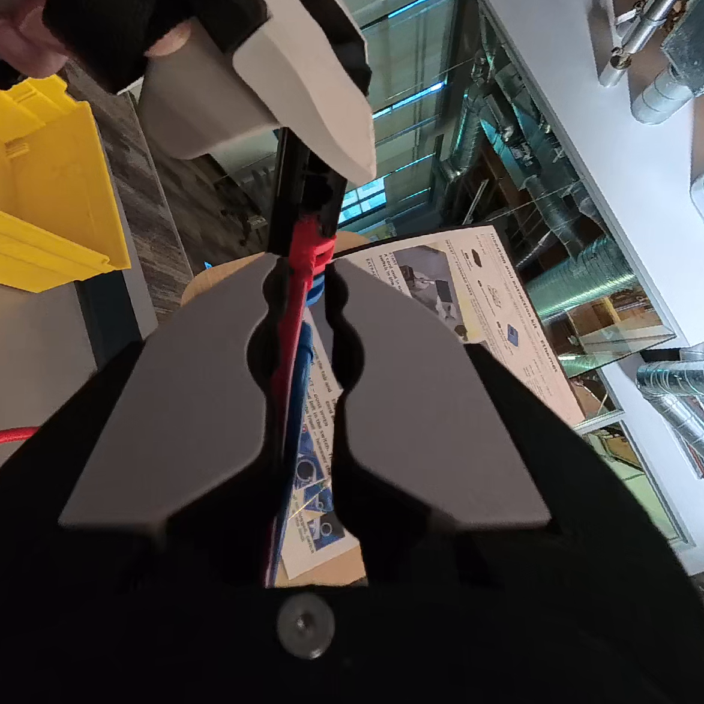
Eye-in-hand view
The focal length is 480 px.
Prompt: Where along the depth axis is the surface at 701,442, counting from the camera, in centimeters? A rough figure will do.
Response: 343 centimeters

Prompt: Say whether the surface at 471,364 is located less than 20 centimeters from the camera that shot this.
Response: yep

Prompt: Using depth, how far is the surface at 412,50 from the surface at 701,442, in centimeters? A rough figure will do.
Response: 414 centimeters

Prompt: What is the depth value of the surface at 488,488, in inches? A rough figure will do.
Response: 3 inches

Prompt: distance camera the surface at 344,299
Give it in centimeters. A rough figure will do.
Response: 11 centimeters

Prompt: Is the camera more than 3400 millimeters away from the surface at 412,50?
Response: yep

